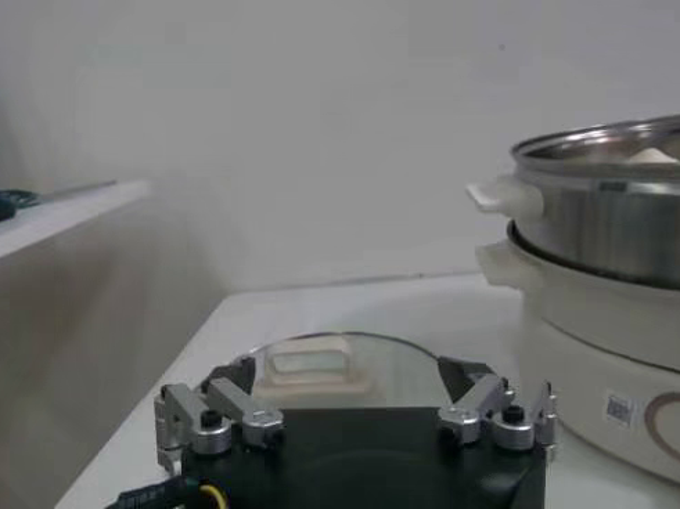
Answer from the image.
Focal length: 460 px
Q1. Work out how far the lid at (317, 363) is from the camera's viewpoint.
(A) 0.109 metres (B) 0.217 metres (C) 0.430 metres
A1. C

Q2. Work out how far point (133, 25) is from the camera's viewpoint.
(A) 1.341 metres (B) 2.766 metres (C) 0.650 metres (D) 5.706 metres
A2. C

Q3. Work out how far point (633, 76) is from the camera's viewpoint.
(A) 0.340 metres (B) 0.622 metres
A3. B

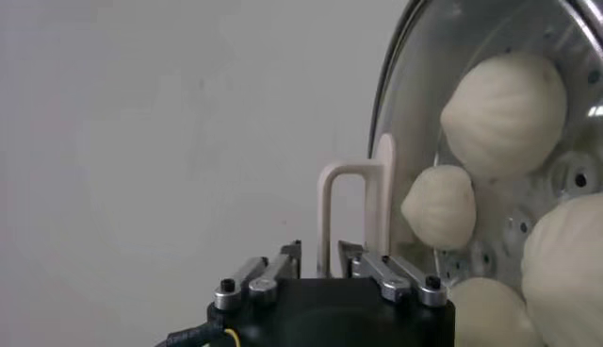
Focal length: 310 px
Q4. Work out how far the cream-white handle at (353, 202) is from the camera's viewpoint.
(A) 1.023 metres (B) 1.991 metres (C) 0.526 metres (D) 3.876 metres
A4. C

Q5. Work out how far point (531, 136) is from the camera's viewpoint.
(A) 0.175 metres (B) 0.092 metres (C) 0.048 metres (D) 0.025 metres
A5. A

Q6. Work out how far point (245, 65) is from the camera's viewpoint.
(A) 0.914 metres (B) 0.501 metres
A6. B

